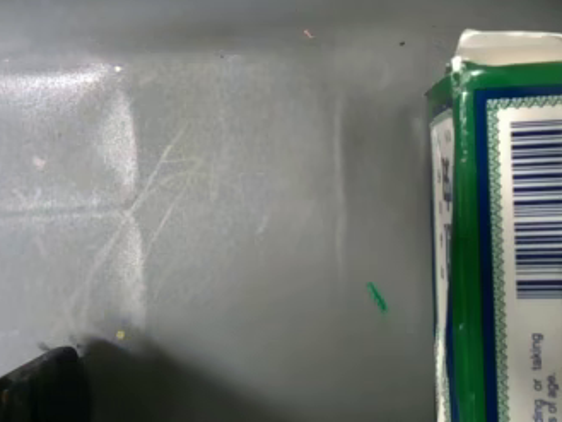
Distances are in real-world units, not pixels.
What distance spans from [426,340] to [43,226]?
7.2 centimetres

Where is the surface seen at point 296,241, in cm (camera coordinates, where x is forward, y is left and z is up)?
(10.2, -0.3, -0.5)

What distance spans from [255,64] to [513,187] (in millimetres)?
51

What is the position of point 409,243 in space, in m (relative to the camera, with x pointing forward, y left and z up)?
(0.100, -0.024, -0.006)

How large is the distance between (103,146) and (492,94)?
0.068m

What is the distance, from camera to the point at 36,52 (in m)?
0.105

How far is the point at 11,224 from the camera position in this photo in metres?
0.107

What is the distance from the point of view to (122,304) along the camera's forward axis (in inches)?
4.19

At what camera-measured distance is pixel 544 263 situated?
7.3cm

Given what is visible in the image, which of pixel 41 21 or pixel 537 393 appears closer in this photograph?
pixel 537 393

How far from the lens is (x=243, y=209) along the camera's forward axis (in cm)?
10.2

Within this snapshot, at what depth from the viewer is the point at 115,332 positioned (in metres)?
0.107

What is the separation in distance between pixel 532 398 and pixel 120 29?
0.297ft

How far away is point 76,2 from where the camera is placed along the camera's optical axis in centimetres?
10.3

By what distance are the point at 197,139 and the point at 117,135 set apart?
14 mm

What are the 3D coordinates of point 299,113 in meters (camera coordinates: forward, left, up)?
(0.100, -0.004, 0.017)

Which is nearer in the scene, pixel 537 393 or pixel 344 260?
pixel 537 393

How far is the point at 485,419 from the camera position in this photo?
0.246ft

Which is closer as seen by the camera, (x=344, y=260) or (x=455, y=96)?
(x=455, y=96)

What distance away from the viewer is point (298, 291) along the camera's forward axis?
10.3 cm
